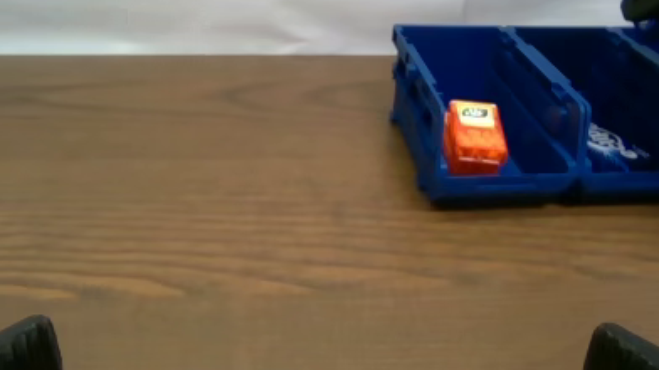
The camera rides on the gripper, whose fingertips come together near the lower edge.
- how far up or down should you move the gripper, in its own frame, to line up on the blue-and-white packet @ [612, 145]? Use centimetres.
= 10.8 down
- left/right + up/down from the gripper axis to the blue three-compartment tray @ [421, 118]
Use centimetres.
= 6.1 right, 8.2 down
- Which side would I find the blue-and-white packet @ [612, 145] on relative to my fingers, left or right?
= right
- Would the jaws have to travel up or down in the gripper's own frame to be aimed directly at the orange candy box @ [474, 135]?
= down
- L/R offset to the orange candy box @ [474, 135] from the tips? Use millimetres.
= 97 right
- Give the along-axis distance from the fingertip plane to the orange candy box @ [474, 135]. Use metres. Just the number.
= 0.287
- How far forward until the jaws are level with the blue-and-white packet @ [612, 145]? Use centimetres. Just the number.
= 32.3
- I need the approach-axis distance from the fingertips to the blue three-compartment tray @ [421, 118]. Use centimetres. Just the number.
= 30.6
